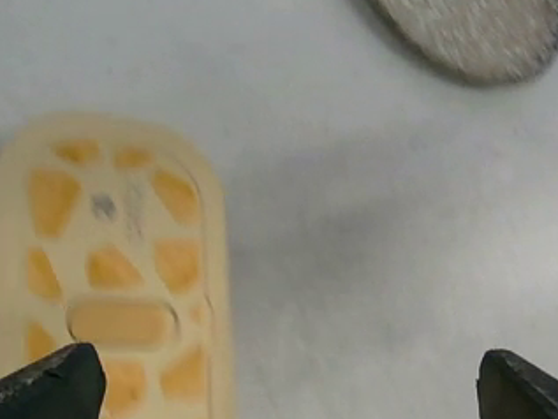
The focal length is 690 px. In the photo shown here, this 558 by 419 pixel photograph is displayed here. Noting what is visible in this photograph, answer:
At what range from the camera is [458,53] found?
1.956 feet

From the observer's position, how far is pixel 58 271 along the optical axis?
11.16 inches

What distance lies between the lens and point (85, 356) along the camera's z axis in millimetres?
145

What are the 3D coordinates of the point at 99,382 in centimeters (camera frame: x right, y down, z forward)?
(-4.0, 3.9, 15.4)

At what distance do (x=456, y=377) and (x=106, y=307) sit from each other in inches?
11.88

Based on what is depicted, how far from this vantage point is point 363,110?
533 mm

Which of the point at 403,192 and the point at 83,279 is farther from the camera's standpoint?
the point at 403,192

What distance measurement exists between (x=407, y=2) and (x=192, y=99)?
0.737ft

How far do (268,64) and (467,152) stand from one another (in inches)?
7.38

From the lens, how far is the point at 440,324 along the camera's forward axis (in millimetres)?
503

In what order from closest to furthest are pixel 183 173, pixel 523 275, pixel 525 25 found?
pixel 183 173, pixel 523 275, pixel 525 25

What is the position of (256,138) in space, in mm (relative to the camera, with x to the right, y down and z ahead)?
(-15, -47, 477)

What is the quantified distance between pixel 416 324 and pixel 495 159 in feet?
0.595

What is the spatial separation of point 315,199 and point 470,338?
161 mm

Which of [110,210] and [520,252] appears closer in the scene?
[110,210]

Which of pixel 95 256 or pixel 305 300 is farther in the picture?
pixel 305 300

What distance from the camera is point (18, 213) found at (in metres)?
0.284

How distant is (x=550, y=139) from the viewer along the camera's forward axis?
2.088 feet

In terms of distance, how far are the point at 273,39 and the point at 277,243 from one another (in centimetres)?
15.4

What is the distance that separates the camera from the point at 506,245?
0.563 m

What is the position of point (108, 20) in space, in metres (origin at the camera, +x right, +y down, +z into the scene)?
(-0.106, -0.117, 0.451)

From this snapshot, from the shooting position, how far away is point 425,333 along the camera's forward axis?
1.618ft

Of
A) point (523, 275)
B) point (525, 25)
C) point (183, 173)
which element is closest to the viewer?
point (183, 173)
